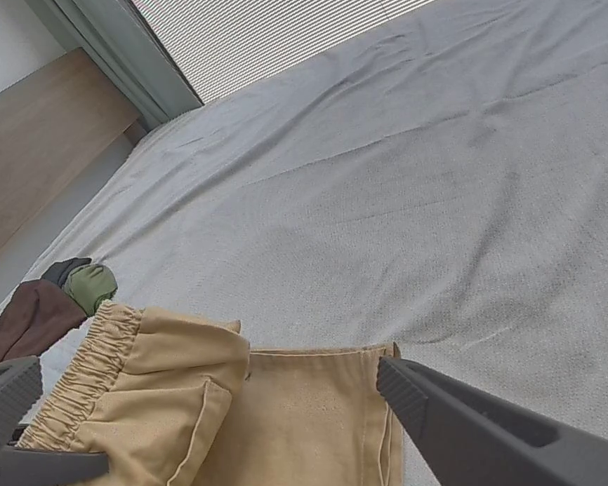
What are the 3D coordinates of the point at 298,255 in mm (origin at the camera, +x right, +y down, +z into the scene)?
(-6, 15, 425)

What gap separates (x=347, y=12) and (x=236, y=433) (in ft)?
3.92

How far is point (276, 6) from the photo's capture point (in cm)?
106.4

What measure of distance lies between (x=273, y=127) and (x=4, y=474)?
2.359 ft

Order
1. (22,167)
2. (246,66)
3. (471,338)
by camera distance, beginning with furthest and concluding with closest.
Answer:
1. (246,66)
2. (22,167)
3. (471,338)

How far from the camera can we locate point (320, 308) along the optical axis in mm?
355

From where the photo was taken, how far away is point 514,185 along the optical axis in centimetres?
34.0

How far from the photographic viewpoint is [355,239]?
0.40m

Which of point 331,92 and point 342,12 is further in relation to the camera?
point 342,12

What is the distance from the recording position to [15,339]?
488 mm

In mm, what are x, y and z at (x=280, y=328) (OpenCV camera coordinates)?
(-21, 84, 359)

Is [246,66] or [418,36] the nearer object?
[418,36]

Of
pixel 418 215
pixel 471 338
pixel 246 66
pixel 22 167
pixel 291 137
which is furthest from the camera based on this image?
pixel 246 66

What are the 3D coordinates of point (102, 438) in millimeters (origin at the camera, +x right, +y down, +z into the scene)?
(-104, 113, 172)

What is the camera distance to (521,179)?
33.9cm

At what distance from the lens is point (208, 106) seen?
121.0 centimetres

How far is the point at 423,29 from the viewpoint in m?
0.75

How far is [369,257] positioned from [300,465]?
0.648ft

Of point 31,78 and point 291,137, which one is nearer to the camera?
point 291,137

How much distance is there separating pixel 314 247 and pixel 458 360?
204 millimetres

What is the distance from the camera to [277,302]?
1.270ft

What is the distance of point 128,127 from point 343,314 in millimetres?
1296

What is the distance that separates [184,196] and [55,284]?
29.8 cm
